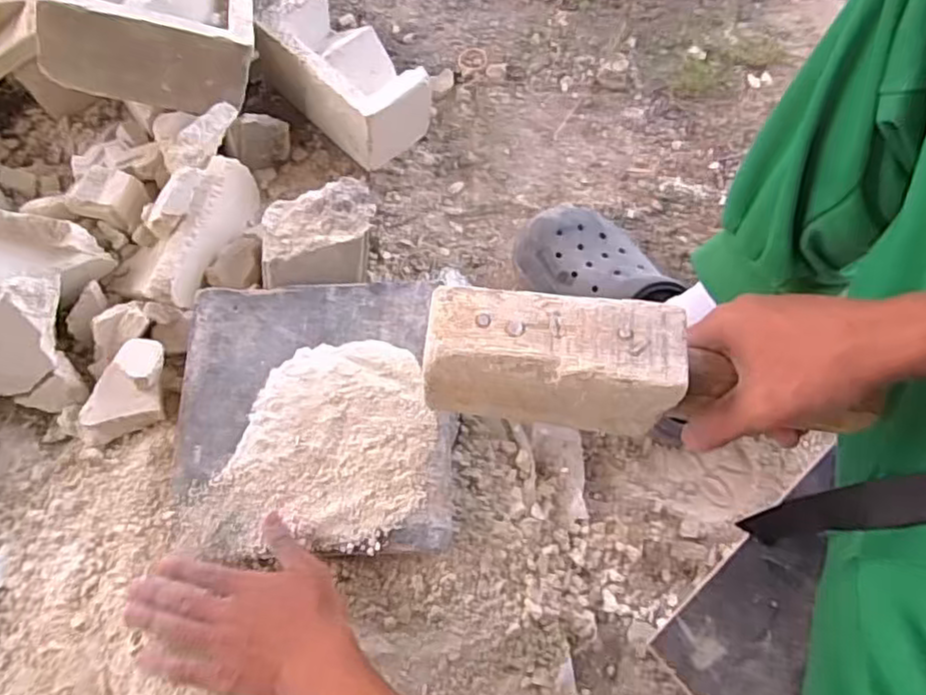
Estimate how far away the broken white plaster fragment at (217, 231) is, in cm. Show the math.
Endpoints: (247, 168), (175, 307)
True size ≈ 16.6 cm
Size in the image = √((247 - 175)² + (307 - 168)²) = 157 px
Focal length ≈ 650 px
Depth = focal length × true size / size in the image = 650 × 16.6 / 157 = 68.7 cm
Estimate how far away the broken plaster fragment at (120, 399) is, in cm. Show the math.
Endpoints: (127, 341), (127, 436)
True size ≈ 8.8 cm
Size in the image = 436 - 341 = 95 px
Depth = focal length × true size / size in the image = 650 × 8.8 / 95 = 60.2 cm
